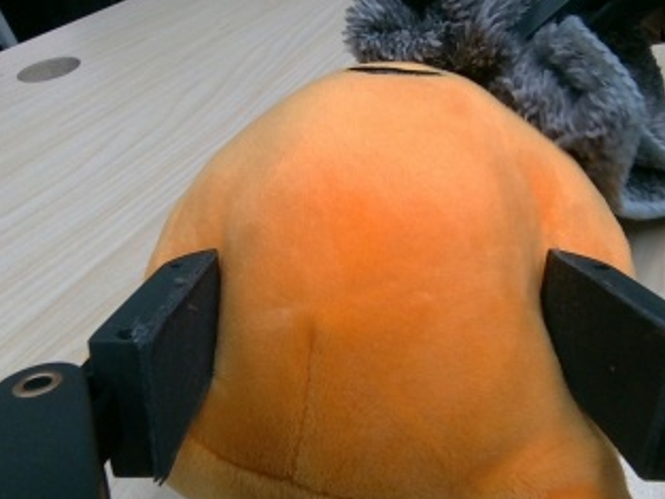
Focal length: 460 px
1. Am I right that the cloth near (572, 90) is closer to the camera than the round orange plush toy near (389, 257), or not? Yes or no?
No
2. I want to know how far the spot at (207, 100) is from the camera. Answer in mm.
Maybe 319 mm.
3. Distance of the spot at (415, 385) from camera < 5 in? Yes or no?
Yes
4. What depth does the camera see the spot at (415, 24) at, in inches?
Its depth is about 5.3 in.
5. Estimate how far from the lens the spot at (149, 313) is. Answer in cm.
Looks like 6.8 cm.
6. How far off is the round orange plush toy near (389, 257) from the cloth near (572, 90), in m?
Roughly 0.087 m.
